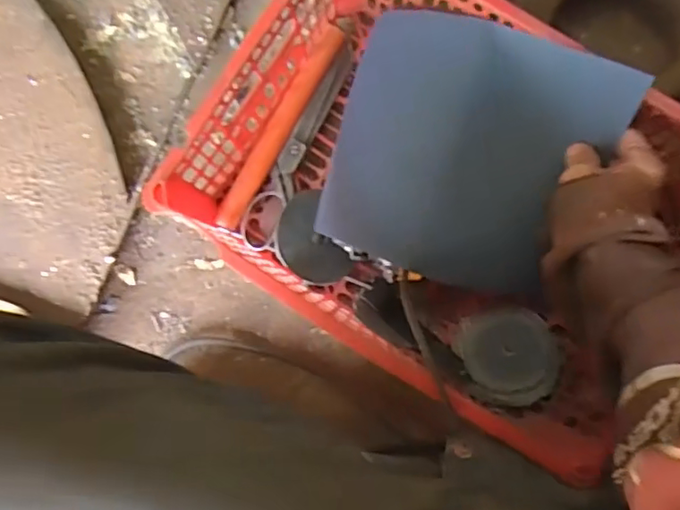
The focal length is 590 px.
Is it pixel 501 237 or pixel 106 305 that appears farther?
pixel 106 305

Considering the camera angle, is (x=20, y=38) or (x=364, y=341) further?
(x=20, y=38)

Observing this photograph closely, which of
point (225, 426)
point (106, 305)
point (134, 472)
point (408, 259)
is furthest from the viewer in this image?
point (106, 305)

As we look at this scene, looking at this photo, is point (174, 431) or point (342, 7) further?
point (342, 7)

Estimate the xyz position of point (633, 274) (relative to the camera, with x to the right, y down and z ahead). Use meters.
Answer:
(0.189, 0.012, 0.383)

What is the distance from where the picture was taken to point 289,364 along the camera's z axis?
24.20 inches

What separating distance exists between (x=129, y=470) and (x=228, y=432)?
0.144ft

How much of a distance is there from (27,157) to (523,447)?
1.794ft

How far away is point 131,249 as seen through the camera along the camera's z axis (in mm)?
607

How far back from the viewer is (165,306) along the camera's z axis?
60.9cm

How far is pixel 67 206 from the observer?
23.44 inches

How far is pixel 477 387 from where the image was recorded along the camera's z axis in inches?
22.71

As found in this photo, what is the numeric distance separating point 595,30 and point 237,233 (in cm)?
44.8

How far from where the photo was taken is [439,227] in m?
0.539

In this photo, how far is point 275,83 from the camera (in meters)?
0.564

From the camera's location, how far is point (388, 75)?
53.5 cm

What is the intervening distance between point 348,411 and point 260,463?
366mm

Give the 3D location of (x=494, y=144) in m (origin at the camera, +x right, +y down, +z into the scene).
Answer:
(0.136, -0.097, 0.523)

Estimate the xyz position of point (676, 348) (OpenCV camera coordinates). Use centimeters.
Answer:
(18.7, 5.2, 33.0)

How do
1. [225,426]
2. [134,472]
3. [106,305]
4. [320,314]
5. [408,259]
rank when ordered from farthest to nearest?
[106,305]
[408,259]
[320,314]
[225,426]
[134,472]

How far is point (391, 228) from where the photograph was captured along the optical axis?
540 millimetres

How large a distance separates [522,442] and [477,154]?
0.805ft

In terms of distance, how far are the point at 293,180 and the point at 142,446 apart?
41.9cm
